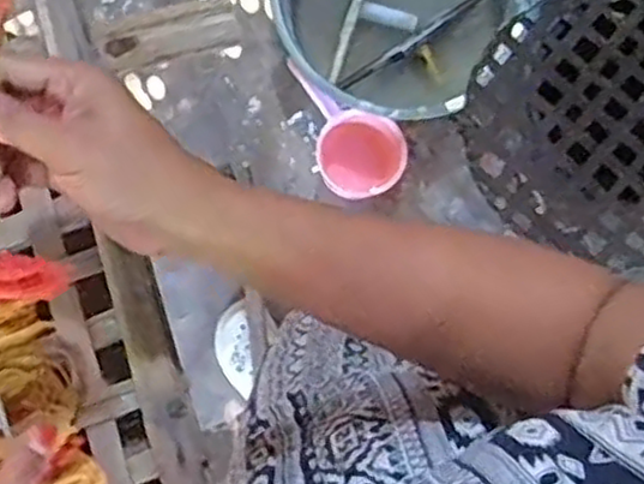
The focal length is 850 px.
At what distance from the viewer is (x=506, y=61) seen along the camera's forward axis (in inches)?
48.35

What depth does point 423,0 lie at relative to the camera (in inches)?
59.12

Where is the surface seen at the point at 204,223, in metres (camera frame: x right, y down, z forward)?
(-0.056, -0.009, 0.398)

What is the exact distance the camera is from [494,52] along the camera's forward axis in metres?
1.265

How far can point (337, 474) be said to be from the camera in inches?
19.08

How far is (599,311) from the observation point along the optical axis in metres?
0.428

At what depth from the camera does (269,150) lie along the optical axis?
1.473 meters

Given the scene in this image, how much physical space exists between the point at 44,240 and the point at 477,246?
0.262 metres

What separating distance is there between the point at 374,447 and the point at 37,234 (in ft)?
0.777

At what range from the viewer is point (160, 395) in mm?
489

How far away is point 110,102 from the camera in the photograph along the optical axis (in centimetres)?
39.7

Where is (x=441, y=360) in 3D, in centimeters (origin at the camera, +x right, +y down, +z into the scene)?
(6.0, 5.9, 43.6)

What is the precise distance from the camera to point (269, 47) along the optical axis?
58.05 inches

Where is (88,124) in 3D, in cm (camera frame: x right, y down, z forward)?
(-10.9, -5.5, 38.7)
